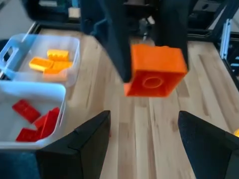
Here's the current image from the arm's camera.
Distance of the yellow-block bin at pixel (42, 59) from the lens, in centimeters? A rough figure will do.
52cm
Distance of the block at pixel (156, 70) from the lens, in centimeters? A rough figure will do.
9cm
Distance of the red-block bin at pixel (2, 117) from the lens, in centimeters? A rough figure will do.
41cm
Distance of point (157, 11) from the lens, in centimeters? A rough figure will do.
14cm
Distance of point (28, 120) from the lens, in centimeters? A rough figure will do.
40cm
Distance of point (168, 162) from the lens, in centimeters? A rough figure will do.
37cm
